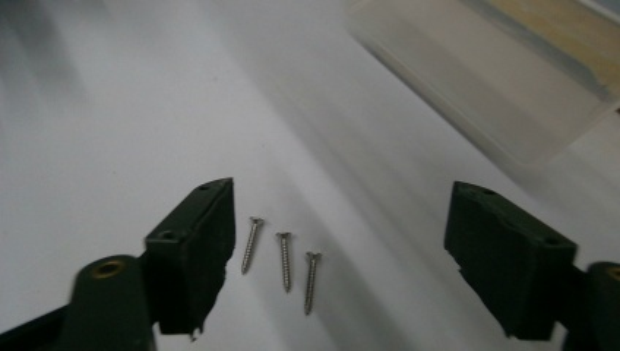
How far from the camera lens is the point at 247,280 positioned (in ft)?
0.443

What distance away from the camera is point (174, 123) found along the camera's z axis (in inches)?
6.75

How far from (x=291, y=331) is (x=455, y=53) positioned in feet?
0.533

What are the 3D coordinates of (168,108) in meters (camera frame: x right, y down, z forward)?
(-0.078, -0.037, 0.176)

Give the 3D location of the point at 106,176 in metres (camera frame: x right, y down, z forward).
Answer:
(-0.104, 0.001, 0.162)

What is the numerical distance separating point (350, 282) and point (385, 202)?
3.9 centimetres

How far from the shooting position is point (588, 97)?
15.6 cm

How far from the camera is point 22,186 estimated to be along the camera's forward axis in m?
0.164

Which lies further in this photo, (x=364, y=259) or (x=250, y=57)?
(x=250, y=57)

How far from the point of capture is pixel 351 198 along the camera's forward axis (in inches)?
5.73

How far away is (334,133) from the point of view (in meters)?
0.160

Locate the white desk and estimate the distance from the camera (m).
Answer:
(110,132), 0.173 m

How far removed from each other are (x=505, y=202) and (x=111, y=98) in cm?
20.0

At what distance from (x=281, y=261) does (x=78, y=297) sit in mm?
88

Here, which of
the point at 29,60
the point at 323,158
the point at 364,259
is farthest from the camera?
the point at 29,60

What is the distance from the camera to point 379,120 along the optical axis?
161 millimetres

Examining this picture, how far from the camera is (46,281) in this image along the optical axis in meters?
0.143

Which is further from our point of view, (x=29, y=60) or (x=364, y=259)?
(x=29, y=60)
